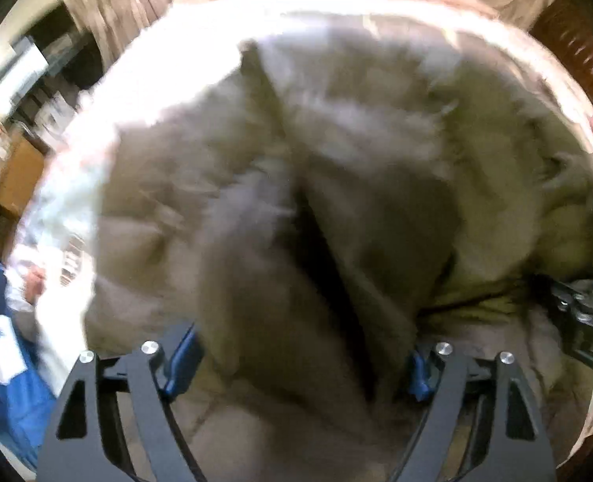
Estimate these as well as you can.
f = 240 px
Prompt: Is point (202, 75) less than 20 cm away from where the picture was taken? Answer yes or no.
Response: no

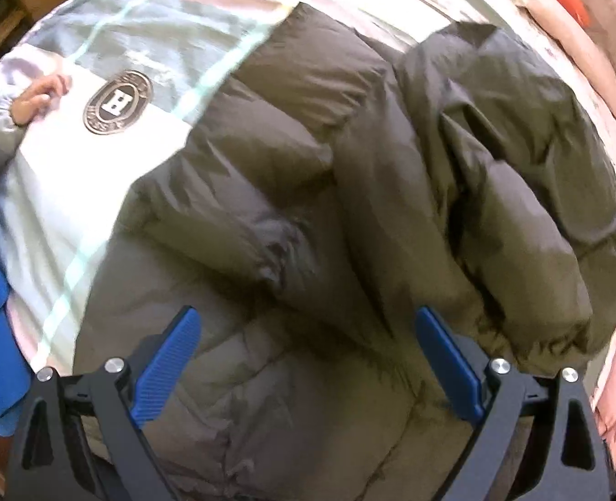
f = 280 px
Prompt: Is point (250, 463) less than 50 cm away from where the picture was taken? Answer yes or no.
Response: yes

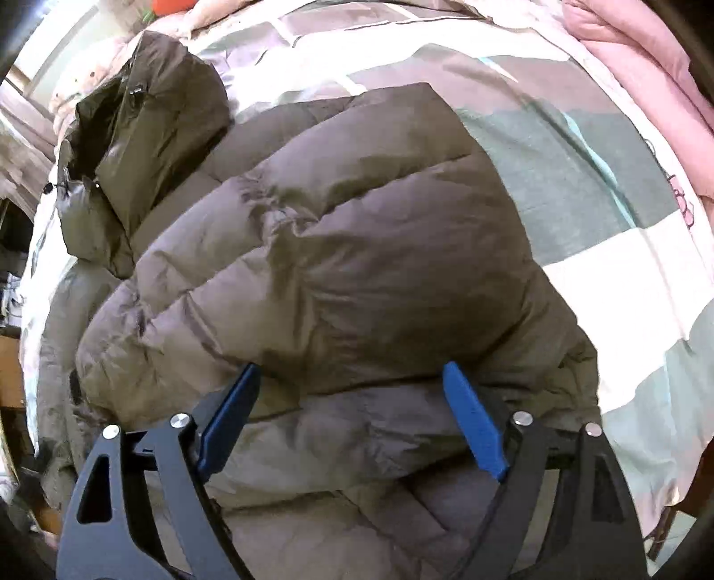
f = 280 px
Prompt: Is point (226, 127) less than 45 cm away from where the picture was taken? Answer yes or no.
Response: yes

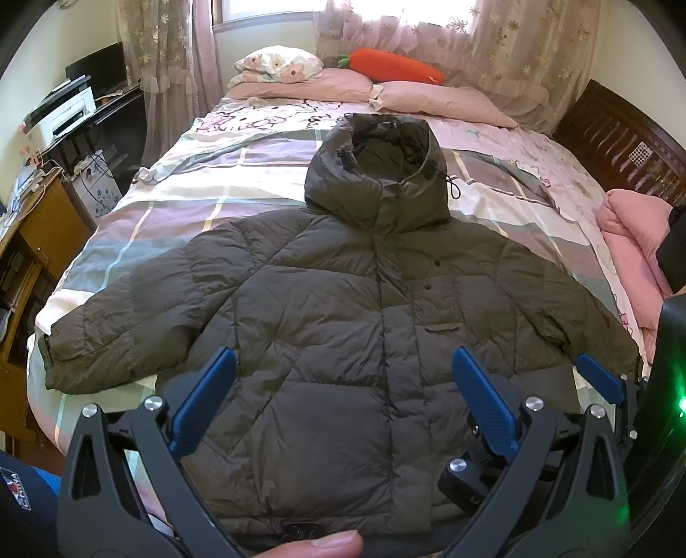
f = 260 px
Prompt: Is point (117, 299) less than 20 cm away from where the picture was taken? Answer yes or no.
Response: no

